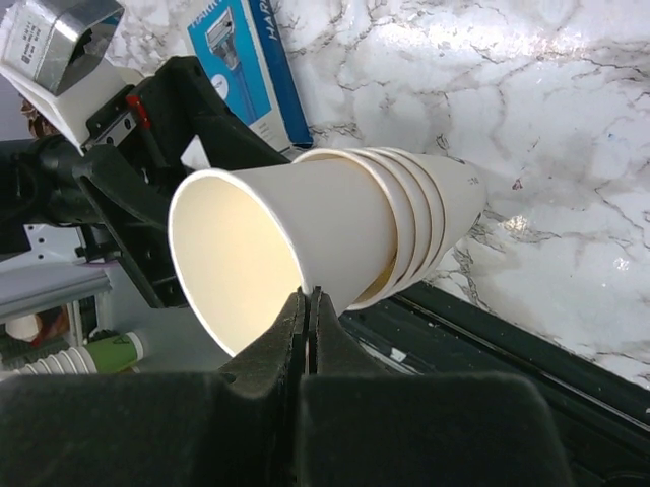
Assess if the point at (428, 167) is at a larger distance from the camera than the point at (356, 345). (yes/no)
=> yes
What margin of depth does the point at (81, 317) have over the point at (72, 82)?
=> 2.180 m
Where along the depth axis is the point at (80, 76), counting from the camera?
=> 0.197 m
